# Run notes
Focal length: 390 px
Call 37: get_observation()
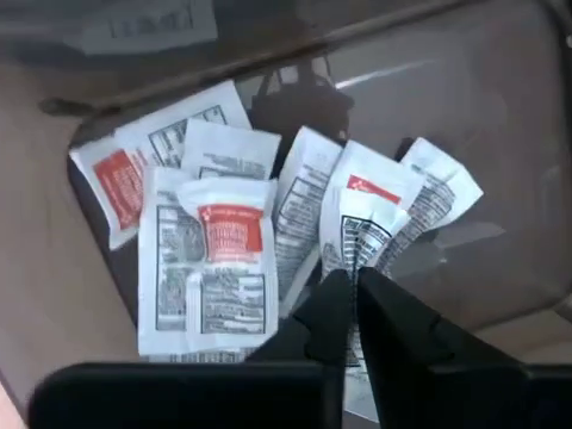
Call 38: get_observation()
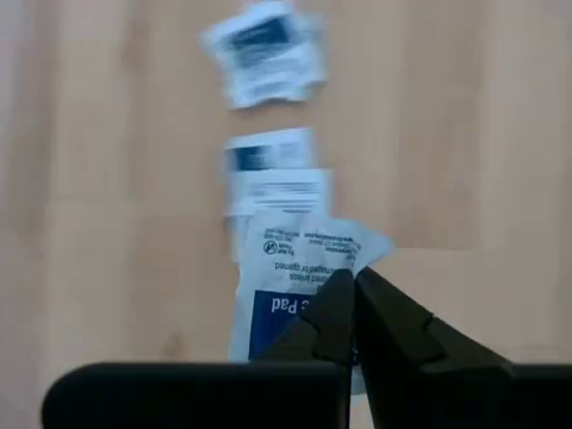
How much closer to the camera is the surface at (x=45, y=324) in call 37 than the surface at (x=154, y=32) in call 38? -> 6.6 centimeters
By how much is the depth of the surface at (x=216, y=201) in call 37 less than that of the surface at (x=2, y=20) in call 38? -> 9.8 centimeters
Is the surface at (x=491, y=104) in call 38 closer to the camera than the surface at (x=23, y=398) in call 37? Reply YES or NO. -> NO
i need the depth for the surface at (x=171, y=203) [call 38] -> 21.1 centimeters
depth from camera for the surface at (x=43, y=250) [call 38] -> 21.5 centimeters
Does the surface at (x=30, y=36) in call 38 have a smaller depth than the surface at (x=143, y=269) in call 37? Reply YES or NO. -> NO
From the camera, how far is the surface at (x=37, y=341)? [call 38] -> 21.4 centimeters
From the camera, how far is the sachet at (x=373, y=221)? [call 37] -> 11.8 centimeters
